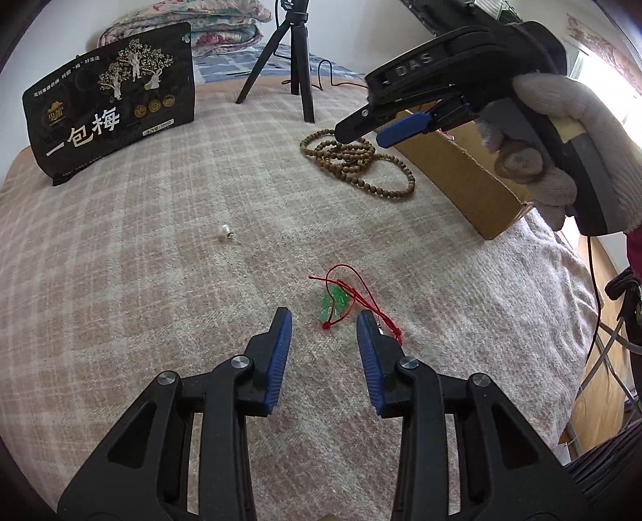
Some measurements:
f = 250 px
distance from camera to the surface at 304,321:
14 cm
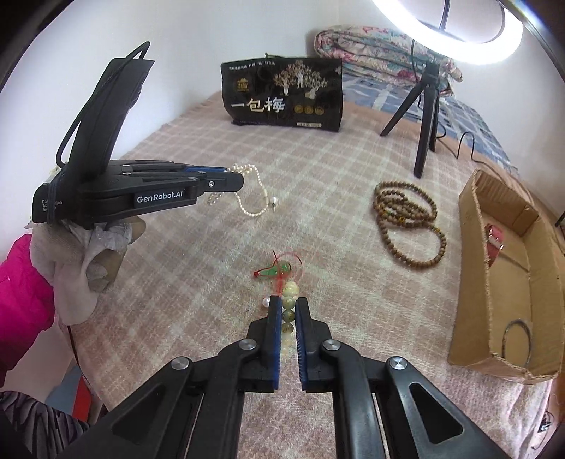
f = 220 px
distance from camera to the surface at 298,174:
29 cm
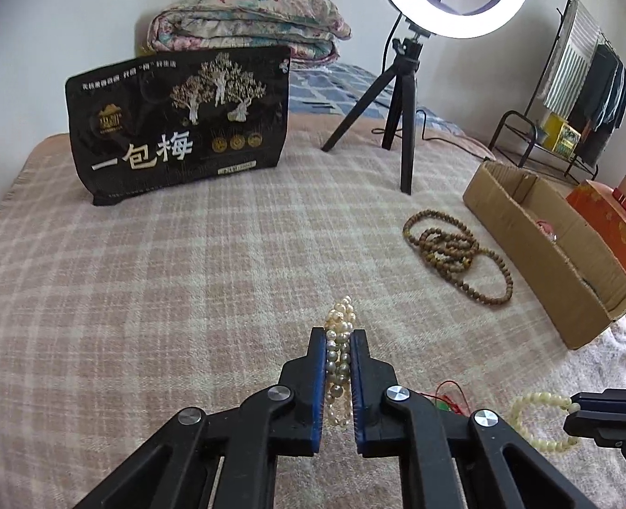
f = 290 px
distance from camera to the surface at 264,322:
19 cm
